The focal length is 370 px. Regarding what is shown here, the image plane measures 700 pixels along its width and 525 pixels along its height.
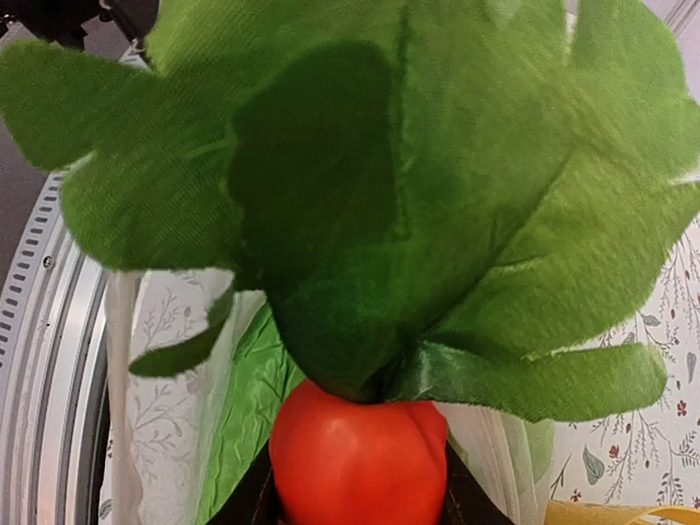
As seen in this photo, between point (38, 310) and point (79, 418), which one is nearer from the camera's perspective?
point (79, 418)

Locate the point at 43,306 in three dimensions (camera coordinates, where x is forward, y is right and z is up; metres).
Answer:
(0.227, -0.248, -0.038)

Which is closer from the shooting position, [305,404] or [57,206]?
[305,404]

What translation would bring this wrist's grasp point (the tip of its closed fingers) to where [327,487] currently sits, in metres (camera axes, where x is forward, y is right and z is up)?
(-0.035, -0.006, 0.012)

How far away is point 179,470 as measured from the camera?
19.9 cm

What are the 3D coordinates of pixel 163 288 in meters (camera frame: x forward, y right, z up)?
(0.244, -0.135, -0.020)

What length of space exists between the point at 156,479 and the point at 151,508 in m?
0.02

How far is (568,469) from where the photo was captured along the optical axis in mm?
214

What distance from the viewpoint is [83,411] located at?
0.20 meters

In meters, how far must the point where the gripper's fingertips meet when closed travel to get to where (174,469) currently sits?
0.18

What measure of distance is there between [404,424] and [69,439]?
27.0 cm

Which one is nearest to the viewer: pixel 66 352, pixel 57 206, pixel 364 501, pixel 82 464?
pixel 364 501

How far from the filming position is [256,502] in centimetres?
6.4

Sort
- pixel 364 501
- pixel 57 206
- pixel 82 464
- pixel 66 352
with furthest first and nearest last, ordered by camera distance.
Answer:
pixel 57 206, pixel 66 352, pixel 82 464, pixel 364 501

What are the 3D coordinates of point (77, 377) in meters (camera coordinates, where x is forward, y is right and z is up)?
(0.212, -0.201, -0.086)

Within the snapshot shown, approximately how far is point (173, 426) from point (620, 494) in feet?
1.13

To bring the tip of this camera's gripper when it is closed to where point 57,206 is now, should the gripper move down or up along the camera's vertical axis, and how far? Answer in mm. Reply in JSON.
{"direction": "up", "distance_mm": 100}

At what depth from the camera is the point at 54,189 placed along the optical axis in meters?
0.27

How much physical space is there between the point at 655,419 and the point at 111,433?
43.6 centimetres

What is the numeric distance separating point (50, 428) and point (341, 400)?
274 mm

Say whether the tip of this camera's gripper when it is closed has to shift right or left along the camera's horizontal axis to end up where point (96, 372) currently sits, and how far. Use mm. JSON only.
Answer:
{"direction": "left", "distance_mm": 185}

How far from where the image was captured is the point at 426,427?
0.224ft

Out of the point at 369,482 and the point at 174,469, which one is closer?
the point at 369,482

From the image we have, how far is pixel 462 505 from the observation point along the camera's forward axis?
0.06 m

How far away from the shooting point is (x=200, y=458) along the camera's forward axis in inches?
8.01

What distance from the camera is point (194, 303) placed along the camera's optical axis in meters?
0.24
